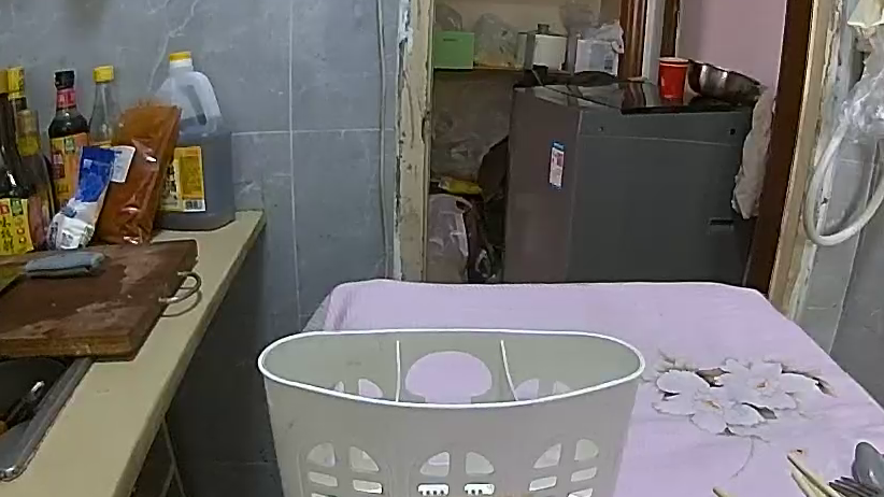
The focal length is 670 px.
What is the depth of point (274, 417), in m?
0.303
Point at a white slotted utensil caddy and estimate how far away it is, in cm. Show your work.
Position in the image: (487, 483)
Endpoints: (279, 462), (621, 457)
Apparent size = √((621 − 279)² + (462 − 457)²) = 342 px
Actual size ≈ 17.3 cm
Distance from the camera = focal length × actual size / apparent size = 670 × 17.3 / 342 = 33.9 cm
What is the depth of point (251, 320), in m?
1.014
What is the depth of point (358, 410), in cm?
28.6
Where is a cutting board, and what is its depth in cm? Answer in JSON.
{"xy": [104, 313], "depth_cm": 53.9}
